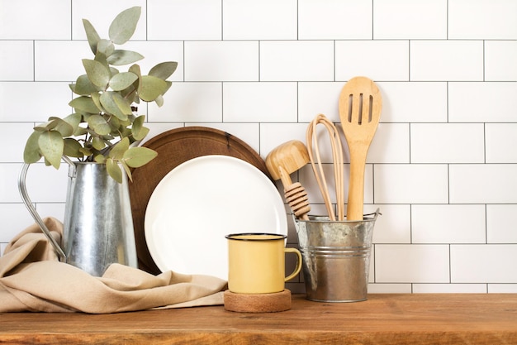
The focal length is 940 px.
From the viewpoint of this photo, the yellow enamel mug at x=258, y=263 is 4.3 ft away.
The z-distance from the camera to the wooden whisk at x=335, y=163 is 4.7 ft.
Looking through the camera, the white ceramic plate at x=209, y=213 is about 4.8 ft away.
Measured point to point, the wooden slotted spatula at x=359, y=133 and the yellow enamel mug at x=258, y=263 are 1.0 ft apart.
Along the camera's viewing axis, the kitchen utensil holder at x=335, y=257 is 4.4 ft out.
